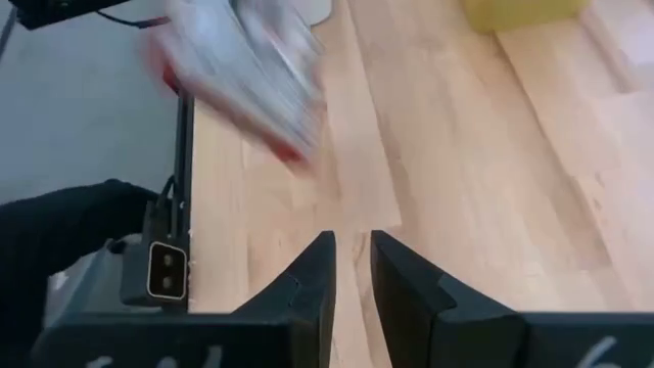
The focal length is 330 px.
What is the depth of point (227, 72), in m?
0.145
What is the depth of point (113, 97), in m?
1.624
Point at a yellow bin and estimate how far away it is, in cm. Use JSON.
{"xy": [503, 16], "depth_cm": 31.8}
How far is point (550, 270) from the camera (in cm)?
24.2
